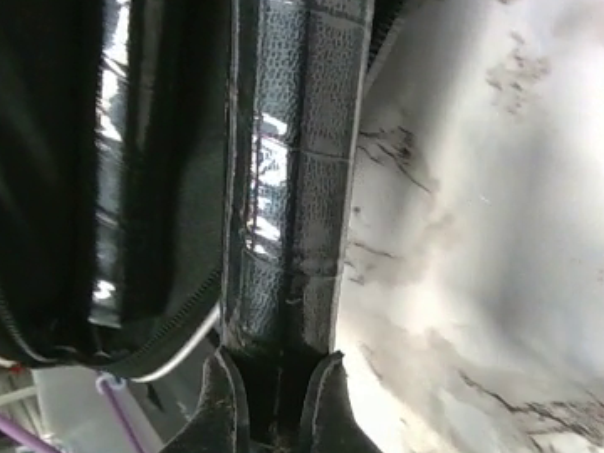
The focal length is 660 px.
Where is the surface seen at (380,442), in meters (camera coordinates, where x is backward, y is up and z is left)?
(-0.221, -0.074, -0.027)

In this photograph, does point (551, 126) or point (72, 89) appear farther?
point (72, 89)

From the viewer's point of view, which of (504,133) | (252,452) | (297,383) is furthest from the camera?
(504,133)

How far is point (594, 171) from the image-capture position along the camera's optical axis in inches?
5.32

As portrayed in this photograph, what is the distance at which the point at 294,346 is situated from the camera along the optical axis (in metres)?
0.130

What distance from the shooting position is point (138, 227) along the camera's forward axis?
19.3cm

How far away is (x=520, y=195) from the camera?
5.98 inches

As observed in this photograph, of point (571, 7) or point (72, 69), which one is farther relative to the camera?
point (72, 69)

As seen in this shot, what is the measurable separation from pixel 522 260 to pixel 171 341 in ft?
0.337

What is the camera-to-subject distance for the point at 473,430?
18.1 cm

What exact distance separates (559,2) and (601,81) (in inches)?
0.72

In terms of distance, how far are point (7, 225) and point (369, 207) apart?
102mm

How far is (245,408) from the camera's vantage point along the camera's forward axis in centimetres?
11.0

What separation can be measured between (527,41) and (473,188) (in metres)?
0.037

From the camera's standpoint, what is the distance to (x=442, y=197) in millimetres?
173

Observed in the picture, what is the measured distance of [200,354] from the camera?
0.337 m

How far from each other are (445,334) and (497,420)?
0.027 m

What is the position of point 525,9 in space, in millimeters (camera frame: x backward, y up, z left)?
(-142, 45, -47)

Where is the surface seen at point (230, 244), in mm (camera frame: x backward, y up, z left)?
(-131, -4, 14)

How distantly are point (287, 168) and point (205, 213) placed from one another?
81mm

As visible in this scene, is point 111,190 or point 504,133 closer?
point 504,133

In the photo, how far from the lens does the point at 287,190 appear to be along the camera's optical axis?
0.121 m

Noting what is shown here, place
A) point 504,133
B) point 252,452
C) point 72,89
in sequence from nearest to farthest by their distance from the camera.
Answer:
1. point 252,452
2. point 504,133
3. point 72,89
